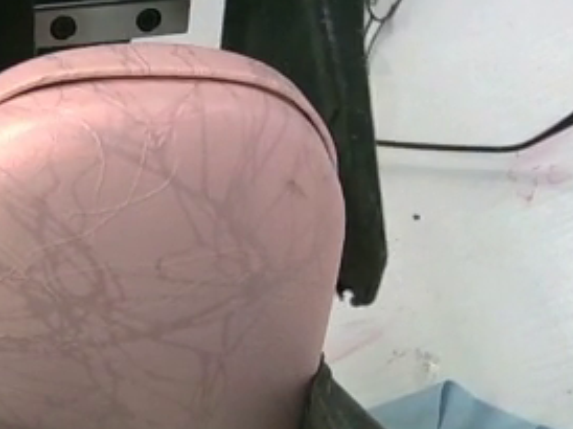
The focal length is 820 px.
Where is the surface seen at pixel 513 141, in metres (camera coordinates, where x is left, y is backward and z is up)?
(-0.104, -0.404, 0.033)

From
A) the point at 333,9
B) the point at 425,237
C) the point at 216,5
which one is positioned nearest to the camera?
the point at 333,9

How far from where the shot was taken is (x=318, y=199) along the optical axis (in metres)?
0.113

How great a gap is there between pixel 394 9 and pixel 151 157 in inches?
15.96

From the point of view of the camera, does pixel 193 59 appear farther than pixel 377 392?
No

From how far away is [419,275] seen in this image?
0.390 meters

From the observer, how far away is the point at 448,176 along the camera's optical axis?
16.15 inches

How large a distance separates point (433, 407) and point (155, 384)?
257mm

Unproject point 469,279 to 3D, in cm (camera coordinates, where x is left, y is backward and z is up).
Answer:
(-8.0, -37.7, -2.9)

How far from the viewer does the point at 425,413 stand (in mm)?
351

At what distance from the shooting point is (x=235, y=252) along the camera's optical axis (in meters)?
0.108

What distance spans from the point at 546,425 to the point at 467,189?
0.119 m

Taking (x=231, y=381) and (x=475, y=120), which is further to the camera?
(x=475, y=120)

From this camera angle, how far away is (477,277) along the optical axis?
1.234ft

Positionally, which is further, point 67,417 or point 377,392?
point 377,392

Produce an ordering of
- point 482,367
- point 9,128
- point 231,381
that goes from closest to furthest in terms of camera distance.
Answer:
point 9,128
point 231,381
point 482,367

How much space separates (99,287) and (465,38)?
376 millimetres

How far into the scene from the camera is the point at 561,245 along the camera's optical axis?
0.366 metres

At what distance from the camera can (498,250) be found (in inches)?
14.88

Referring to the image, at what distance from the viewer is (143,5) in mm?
186

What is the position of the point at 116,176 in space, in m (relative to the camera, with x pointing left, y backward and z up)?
(0.021, -0.099, 0.005)

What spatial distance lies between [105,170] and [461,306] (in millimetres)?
294
